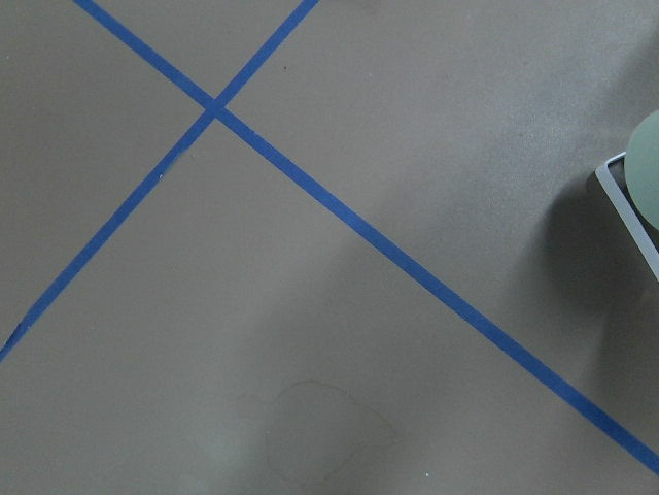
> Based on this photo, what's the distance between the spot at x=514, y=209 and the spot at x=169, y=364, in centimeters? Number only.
25.9
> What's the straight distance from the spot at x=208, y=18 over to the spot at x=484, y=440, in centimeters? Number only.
36.1
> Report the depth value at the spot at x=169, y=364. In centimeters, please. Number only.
32.9
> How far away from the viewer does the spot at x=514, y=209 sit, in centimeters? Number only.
32.2
